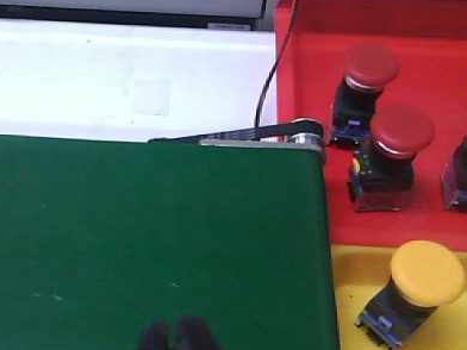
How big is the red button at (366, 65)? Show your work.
Real span ≈ 3.5 cm
Opposite edges: (344, 65), (398, 65)
Span in the image = 398 − 344 = 54 px
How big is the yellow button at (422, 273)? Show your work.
Real span ≈ 3.6 cm
Opposite edges: (391, 273), (464, 273)
Span in the image = 464 − 391 = 73 px
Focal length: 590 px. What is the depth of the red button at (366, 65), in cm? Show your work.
Distance = focal length × real span ÷ span in the image = 590 × 3.5 ÷ 54 = 38.2 cm
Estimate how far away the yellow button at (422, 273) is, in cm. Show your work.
Distance = focal length × real span ÷ span in the image = 590 × 3.6 ÷ 73 = 29.1 cm
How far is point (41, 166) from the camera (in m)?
0.361
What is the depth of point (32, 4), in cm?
53.9
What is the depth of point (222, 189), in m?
0.350
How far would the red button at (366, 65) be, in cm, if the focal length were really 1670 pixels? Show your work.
Distance = focal length × real span ÷ span in the image = 1670 × 3.5 ÷ 54 = 108.2 cm
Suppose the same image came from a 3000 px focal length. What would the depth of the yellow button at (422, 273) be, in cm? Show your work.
Distance = focal length × real span ÷ span in the image = 3000 × 3.6 ÷ 73 = 147.9 cm
